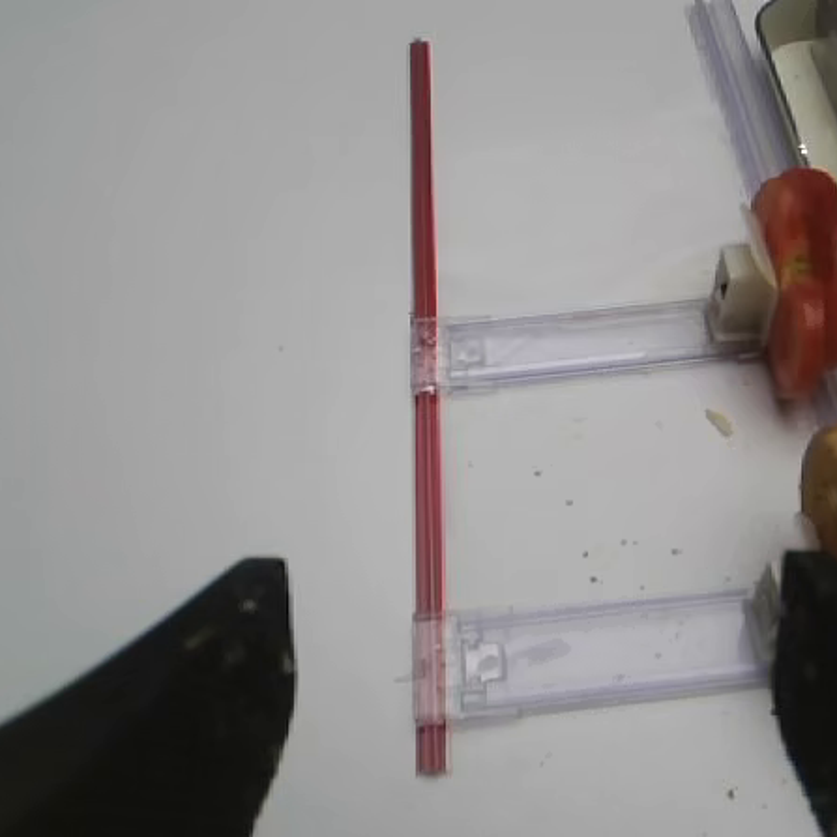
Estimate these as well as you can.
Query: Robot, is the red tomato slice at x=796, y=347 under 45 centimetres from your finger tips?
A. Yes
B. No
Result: A
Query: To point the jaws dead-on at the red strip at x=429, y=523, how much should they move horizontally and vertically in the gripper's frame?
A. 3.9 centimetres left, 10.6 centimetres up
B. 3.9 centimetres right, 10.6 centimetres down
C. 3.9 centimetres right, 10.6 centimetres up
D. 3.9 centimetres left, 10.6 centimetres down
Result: D
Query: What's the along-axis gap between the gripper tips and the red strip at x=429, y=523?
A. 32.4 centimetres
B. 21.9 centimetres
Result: B
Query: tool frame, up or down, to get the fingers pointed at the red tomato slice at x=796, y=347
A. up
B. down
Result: B
